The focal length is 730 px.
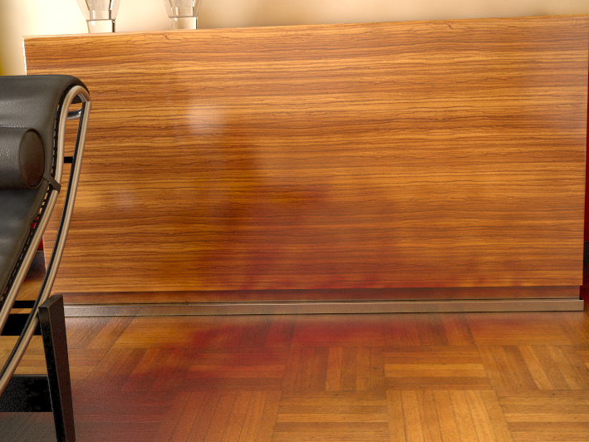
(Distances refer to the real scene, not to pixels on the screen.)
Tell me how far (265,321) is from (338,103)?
2.33 feet

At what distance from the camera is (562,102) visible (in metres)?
2.10

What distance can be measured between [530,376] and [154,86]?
133cm

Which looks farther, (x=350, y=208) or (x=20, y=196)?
(x=350, y=208)

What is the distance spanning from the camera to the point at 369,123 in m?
2.17

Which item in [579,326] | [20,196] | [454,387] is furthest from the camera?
[579,326]

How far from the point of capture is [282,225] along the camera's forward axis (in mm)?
2271

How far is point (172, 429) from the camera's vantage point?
1.71 metres

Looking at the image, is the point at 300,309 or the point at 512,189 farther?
the point at 300,309

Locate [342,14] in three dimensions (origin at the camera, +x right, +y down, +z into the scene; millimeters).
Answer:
(168, -722, 2518)

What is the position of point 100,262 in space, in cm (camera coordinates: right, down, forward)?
(-61, 13, 235)

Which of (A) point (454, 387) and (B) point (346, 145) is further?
(B) point (346, 145)

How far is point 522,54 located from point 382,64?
0.41 m

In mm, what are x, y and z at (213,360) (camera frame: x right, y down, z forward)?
(-222, 380, 2051)

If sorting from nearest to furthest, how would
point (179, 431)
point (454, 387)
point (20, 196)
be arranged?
point (20, 196)
point (179, 431)
point (454, 387)

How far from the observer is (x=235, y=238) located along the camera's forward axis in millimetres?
2295

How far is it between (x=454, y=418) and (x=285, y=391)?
417 mm

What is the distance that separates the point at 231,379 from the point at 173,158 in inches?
27.7

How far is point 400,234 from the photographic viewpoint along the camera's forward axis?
2.25 metres

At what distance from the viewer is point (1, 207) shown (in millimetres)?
1558

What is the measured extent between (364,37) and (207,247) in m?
0.80

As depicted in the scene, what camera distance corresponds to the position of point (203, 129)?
87.2 inches

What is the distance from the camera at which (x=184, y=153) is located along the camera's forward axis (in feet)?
7.34
